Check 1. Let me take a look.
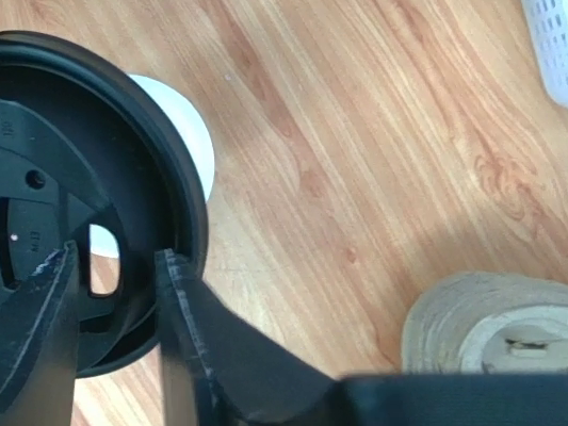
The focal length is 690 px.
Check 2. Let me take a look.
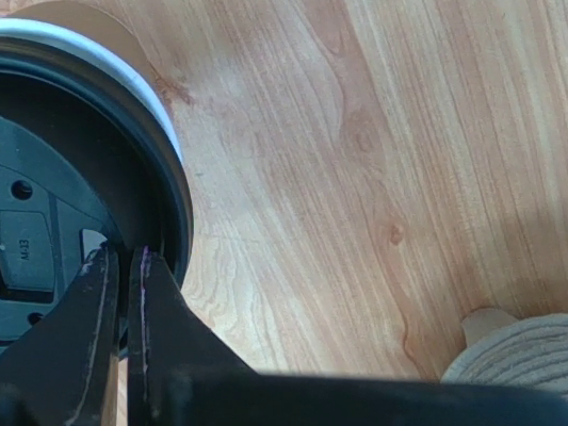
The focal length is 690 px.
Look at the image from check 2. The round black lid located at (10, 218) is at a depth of 14.1 centimetres.
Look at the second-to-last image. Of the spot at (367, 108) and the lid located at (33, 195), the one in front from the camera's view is the lid located at (33, 195).
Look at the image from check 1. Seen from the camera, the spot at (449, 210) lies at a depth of 45.5 centimetres.
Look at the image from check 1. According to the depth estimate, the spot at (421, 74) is 44.7 centimetres from the camera.
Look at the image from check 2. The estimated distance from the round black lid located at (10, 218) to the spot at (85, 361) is 7.0 centimetres.
